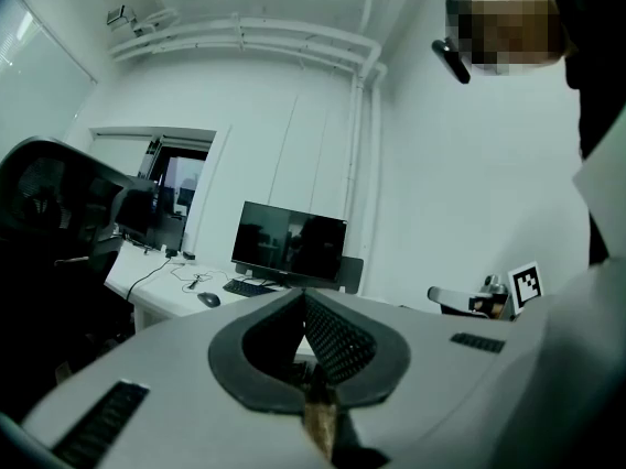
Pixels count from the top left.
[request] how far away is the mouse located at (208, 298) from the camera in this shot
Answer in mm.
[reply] Around 528 millimetres.
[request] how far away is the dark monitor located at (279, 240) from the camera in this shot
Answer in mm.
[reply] Around 928 millimetres.
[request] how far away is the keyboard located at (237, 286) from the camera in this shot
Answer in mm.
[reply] Around 755 millimetres.
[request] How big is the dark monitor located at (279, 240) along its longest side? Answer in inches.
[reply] 24.4 inches.
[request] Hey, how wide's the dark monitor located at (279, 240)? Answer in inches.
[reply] Looks like 13.9 inches.
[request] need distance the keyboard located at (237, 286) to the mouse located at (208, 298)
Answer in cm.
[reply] Around 23.4 centimetres.
